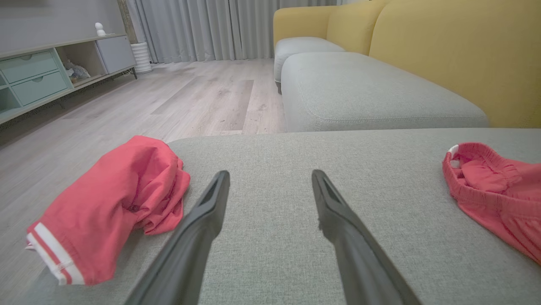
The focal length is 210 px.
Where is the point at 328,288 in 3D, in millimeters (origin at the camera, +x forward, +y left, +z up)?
(176, -50, -110)

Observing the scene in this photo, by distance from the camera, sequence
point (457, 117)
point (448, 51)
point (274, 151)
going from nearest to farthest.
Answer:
point (274, 151), point (457, 117), point (448, 51)

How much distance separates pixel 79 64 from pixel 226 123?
1899mm

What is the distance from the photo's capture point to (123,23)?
2.573m

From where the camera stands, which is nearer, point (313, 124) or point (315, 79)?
point (313, 124)

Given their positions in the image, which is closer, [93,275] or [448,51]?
[93,275]

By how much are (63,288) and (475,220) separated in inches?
17.31

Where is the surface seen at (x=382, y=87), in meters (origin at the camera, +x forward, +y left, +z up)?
(0.675, -0.370, 0.245)

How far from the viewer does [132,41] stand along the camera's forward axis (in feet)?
8.695

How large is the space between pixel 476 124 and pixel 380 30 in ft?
3.339

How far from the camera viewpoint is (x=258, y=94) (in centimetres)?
184.0

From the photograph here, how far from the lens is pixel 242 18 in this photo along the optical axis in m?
3.110

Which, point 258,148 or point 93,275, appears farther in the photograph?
point 258,148

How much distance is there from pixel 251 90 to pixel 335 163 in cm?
179.6

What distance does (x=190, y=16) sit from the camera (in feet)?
10.125

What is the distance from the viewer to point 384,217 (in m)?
0.228

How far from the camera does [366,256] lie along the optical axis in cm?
6.1

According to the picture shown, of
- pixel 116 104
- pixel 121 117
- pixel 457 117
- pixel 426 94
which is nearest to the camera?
pixel 457 117

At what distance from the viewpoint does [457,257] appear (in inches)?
7.38

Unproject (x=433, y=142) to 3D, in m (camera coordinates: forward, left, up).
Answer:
(0.364, -0.295, 0.034)

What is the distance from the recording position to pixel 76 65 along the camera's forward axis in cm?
197.8

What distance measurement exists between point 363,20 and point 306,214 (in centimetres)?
177.4

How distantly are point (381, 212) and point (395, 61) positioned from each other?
3.983ft
